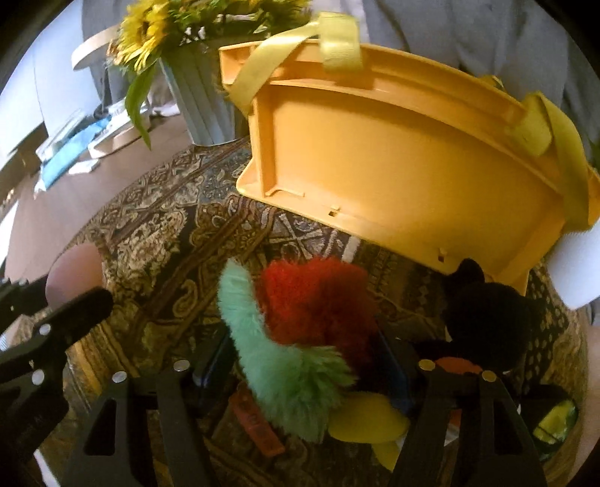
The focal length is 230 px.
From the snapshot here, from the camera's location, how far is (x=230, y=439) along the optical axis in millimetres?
95

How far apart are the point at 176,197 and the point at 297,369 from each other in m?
0.225

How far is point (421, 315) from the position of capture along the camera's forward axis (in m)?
0.146

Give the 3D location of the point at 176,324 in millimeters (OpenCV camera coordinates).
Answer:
(-87, 45, 136)

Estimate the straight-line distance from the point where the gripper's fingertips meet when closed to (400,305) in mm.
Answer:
71

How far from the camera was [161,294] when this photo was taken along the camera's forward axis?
0.149 metres

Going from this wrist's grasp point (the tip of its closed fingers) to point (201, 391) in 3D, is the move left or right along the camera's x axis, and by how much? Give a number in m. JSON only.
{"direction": "left", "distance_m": 0.035}

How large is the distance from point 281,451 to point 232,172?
0.869 ft

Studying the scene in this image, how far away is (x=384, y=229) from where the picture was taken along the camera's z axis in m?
0.174

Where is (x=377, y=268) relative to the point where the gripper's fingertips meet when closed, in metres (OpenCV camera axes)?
(0.055, -0.028, 0.041)

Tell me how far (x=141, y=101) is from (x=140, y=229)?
0.165 m

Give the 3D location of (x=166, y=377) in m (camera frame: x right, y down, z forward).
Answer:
(-0.048, 0.042, 0.063)

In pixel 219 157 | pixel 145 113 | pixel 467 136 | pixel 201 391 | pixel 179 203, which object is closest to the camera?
pixel 201 391

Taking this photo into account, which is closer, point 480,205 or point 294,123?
point 480,205

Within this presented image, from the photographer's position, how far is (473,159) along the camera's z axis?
9.7cm

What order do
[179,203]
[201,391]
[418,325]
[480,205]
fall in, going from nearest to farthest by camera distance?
[201,391] < [480,205] < [418,325] < [179,203]

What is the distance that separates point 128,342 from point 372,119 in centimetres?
22.1

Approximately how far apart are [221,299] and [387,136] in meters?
0.129

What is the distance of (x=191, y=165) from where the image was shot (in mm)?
263

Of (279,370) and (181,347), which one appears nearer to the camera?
(279,370)

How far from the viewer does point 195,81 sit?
202 mm

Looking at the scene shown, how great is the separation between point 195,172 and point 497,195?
0.987ft

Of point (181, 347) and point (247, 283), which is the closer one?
point (247, 283)

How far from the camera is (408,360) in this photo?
75 mm

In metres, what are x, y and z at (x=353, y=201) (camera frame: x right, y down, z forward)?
(0.039, -0.044, 0.175)

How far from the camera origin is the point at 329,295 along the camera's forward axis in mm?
94

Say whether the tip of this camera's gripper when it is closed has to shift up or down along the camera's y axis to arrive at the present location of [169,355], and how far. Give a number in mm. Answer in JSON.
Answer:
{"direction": "down", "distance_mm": 27}
